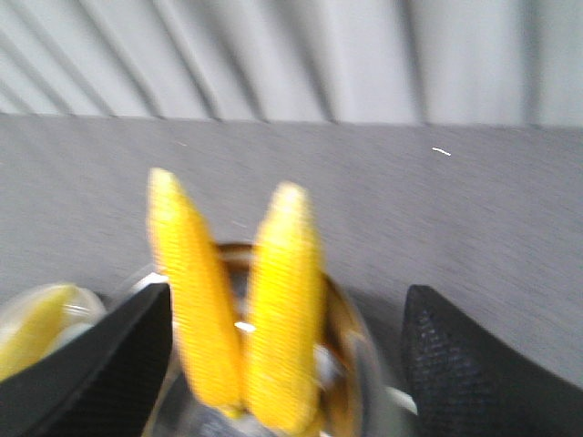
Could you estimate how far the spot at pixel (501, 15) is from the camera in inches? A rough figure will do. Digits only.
18
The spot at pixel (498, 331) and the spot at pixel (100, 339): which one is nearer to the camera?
spot at pixel (100, 339)
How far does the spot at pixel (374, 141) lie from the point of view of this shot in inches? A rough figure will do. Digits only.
24
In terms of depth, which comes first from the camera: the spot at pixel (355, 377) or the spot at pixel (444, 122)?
spot at pixel (355, 377)
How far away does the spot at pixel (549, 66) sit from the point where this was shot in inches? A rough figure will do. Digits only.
19
